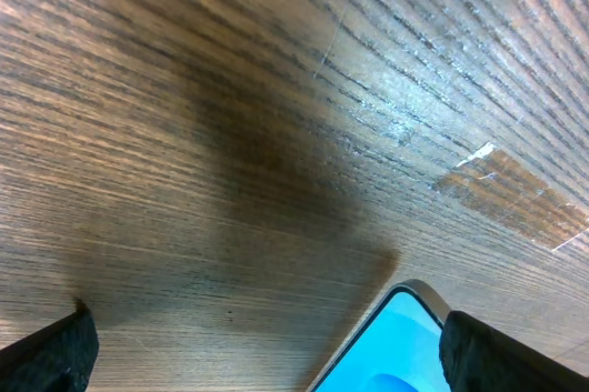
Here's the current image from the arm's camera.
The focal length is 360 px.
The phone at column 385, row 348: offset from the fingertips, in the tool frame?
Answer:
Right: 38 mm, down: 23 mm, forward: 14 mm
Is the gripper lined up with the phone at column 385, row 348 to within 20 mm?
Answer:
No
